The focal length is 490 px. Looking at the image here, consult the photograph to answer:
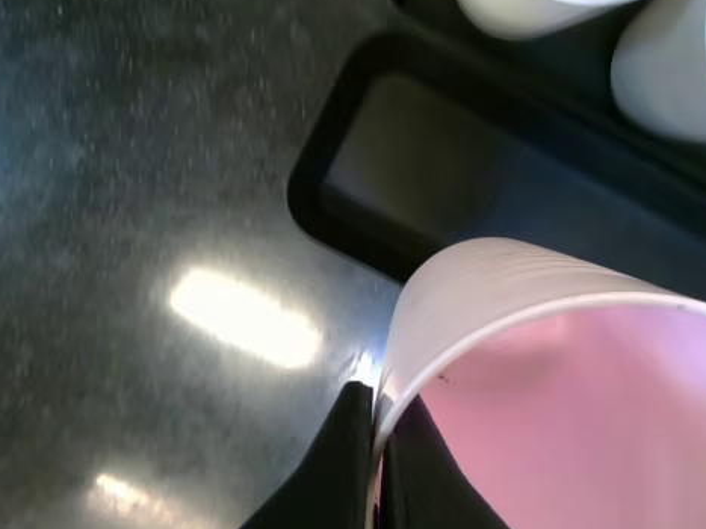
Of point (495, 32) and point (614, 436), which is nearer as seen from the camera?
point (614, 436)

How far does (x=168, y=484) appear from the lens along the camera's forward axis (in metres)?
0.26

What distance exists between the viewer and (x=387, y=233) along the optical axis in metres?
0.23

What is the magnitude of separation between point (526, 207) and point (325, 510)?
0.20m

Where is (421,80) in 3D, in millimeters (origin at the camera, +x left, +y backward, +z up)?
(-31, -222, 84)

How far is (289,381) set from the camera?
25.0 cm

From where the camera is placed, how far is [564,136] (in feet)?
0.71

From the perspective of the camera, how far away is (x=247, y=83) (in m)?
0.23

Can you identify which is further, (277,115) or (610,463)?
(277,115)

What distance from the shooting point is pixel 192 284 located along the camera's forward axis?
0.24 m

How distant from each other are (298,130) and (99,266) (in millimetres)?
120

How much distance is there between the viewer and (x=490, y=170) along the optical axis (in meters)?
0.23

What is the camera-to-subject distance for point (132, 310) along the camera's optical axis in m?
0.25

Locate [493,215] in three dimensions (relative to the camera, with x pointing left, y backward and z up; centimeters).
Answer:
(-6.6, -23.1, 2.3)

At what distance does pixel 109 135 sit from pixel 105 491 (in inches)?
7.36

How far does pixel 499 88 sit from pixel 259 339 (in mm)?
163

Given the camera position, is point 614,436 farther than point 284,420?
No
